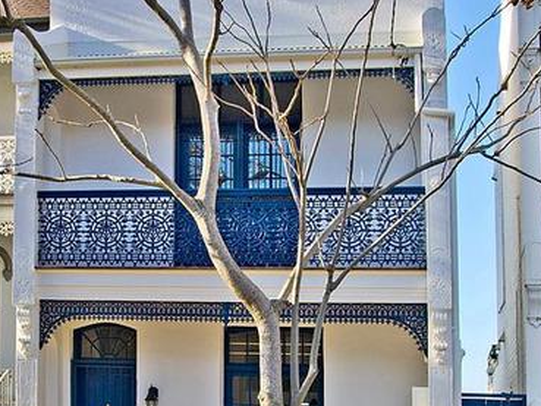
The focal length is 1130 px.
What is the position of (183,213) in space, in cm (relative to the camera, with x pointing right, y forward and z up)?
(-107, 1388, -13)

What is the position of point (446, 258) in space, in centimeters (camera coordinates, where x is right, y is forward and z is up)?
(205, 1316, -65)

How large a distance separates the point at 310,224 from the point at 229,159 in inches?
72.1

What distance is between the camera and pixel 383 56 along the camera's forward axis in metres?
13.7

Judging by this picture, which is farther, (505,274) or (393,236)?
(505,274)

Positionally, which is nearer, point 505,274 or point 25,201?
point 25,201

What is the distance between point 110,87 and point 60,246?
244 centimetres

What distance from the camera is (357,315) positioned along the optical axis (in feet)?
44.0

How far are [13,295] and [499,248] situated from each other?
25.8ft

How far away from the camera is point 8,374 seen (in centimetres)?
1609

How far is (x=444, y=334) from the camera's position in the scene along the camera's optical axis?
42.8 feet

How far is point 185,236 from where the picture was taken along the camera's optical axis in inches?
547

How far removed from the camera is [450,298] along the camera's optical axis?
13.0 meters

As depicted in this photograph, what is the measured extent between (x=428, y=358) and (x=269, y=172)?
134 inches

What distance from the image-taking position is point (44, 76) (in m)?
14.3

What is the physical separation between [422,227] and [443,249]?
402 millimetres

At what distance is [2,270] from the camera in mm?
17232

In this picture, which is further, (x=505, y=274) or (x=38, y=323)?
(x=505, y=274)

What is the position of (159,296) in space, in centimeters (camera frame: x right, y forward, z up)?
(-137, 1381, -116)

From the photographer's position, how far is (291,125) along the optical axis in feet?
49.9

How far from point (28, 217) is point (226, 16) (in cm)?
358
